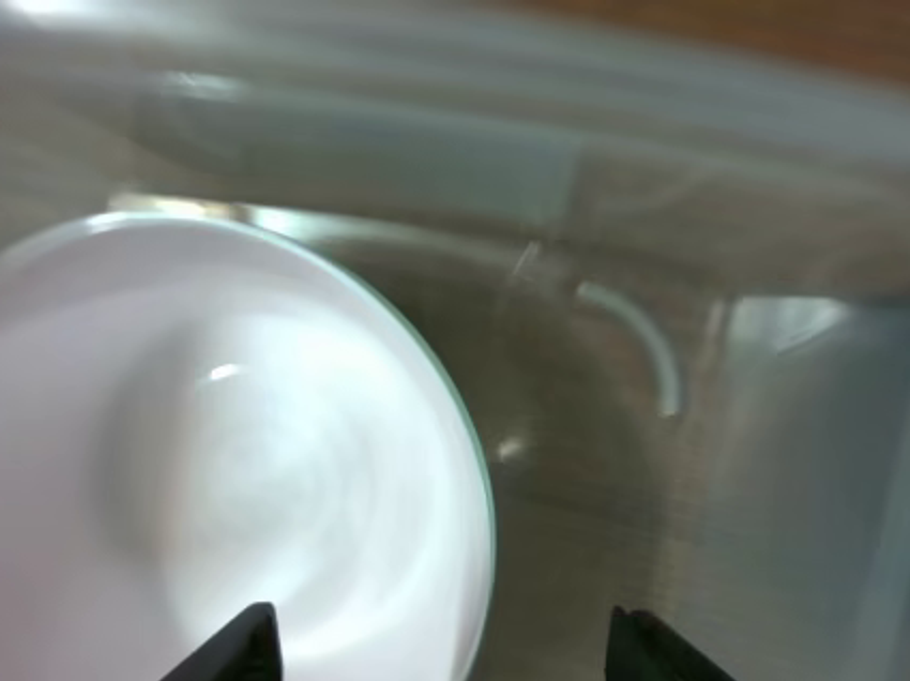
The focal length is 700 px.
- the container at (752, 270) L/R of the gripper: right
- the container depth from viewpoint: 17 centimeters
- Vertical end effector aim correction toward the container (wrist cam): up
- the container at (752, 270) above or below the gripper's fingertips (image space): above
